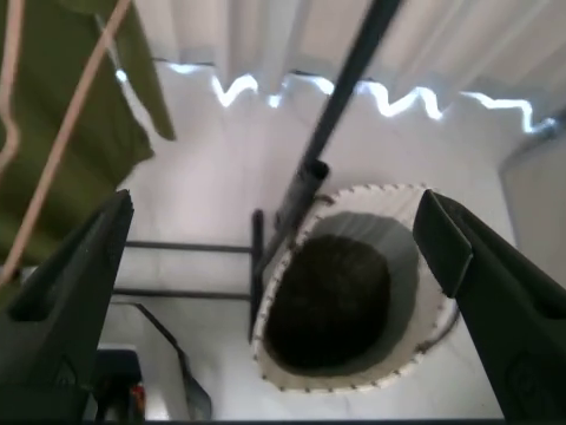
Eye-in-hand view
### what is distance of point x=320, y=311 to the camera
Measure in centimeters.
114.5 cm

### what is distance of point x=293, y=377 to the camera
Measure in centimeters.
78.8 cm

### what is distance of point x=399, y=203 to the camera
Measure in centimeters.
91.6 cm

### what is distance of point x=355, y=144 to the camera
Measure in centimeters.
138.9 cm

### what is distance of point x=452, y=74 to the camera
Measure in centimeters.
137.6 cm

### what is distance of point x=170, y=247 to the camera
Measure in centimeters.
114.8 cm

